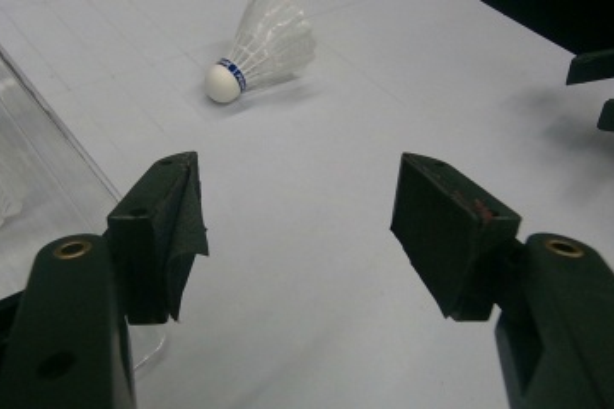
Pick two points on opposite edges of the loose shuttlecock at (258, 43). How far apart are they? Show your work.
Real size ≈ 6.6 cm
Opposite edges: (219, 59), (310, 23)
Size in the image = √((310 - 219)² + (59 - 23)²) = 98 px
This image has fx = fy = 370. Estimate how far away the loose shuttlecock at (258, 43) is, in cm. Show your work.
Distance = focal length × real size / size in the image = 370 × 6.6 / 98 = 24.9 cm
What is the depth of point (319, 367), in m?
0.170
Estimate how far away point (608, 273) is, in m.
0.066
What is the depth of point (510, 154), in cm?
29.6
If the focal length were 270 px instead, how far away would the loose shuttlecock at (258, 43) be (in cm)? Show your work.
Distance = focal length × real size / size in the image = 270 × 6.6 / 98 = 18.2 cm
